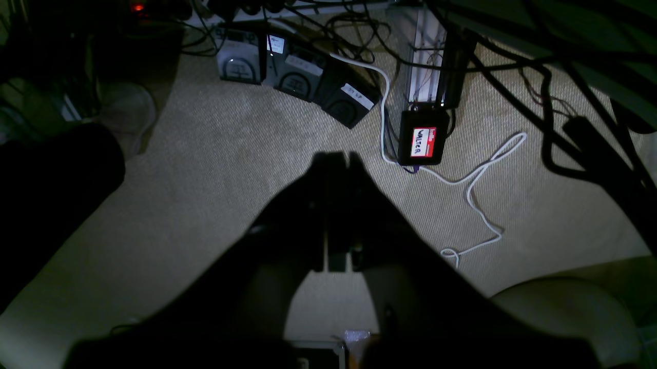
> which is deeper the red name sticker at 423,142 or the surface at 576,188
surface at 576,188
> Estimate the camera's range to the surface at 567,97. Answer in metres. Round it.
0.73
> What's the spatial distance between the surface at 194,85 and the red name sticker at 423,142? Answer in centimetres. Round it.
59
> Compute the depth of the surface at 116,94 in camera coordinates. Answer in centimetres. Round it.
68
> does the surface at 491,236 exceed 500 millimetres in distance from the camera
yes
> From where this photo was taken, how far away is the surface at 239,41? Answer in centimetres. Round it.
57
